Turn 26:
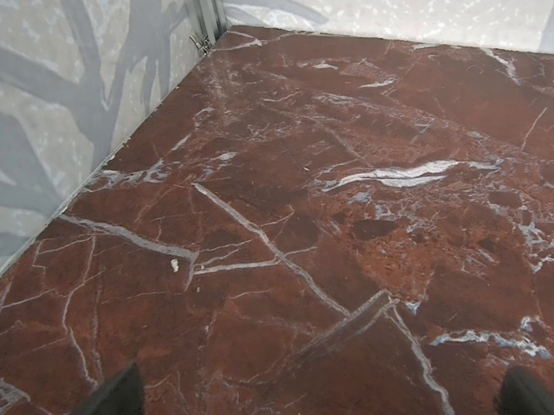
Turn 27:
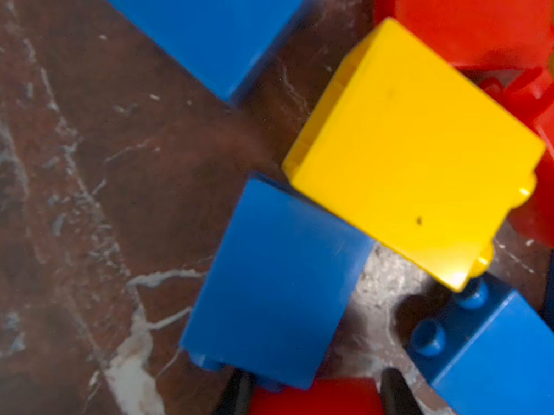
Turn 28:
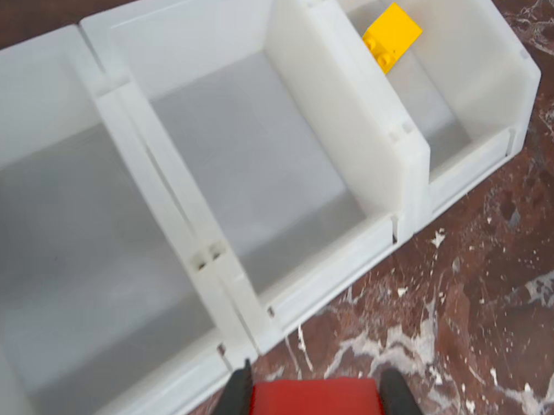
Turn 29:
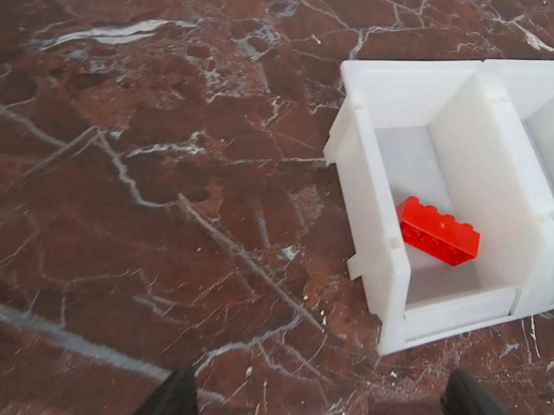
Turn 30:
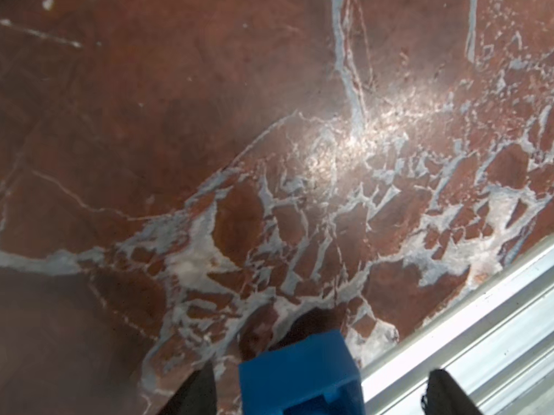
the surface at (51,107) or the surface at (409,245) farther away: The surface at (409,245)
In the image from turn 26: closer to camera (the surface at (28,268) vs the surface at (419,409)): The surface at (419,409)
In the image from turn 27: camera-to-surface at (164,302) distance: 10.0 cm
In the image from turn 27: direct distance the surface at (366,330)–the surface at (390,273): 1.7 cm
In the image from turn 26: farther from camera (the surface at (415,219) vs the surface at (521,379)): The surface at (415,219)
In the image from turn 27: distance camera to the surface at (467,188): 6.6 cm
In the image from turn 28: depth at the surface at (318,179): 27.0 cm
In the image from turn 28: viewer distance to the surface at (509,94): 24.6 cm
